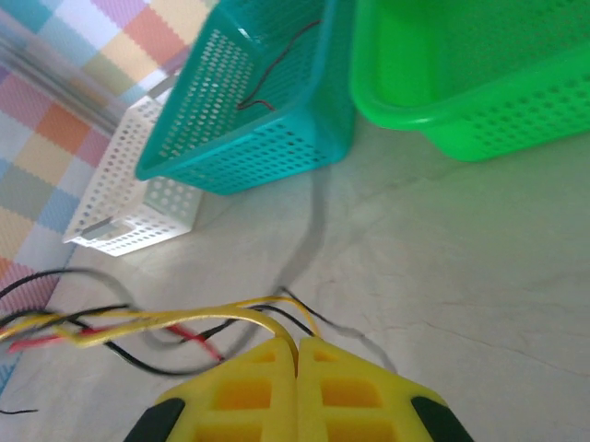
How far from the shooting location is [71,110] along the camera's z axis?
820 millimetres

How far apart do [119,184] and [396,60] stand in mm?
504

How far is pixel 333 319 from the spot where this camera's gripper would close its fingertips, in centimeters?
20.2

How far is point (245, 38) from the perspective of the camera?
0.578 m

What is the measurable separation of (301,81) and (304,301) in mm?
313

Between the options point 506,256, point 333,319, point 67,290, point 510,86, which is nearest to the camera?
point 510,86

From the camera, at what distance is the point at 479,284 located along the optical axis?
23.4cm

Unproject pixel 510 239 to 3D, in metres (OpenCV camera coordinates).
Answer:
(0.144, 0.012, 0.236)

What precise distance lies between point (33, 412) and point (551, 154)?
67.9cm

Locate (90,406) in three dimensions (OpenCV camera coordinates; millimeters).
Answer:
(-240, 222, 431)

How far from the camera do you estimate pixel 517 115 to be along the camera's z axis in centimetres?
21.2

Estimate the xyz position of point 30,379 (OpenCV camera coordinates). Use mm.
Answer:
(-408, 248, 563)

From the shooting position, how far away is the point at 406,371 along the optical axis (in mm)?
236

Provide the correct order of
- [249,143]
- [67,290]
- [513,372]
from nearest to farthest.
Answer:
[513,372] → [249,143] → [67,290]

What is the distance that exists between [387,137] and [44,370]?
1.957ft

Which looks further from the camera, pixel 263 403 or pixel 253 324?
pixel 253 324

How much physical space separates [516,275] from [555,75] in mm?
117

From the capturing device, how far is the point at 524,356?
0.201 m

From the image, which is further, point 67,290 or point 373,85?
point 67,290

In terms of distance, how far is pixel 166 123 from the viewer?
0.454 m

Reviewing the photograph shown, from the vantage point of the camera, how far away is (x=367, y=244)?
0.302 meters

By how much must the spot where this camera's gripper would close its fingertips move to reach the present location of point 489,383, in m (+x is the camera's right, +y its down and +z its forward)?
(0.112, 0.057, 0.112)

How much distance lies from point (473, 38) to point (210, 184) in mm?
310

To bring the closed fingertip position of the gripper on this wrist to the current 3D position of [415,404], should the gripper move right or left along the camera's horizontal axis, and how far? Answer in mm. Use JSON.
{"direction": "right", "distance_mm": 20}

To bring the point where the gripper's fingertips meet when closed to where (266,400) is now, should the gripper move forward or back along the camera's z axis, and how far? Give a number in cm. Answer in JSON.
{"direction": "back", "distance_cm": 2.1}

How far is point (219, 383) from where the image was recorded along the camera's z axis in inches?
2.76
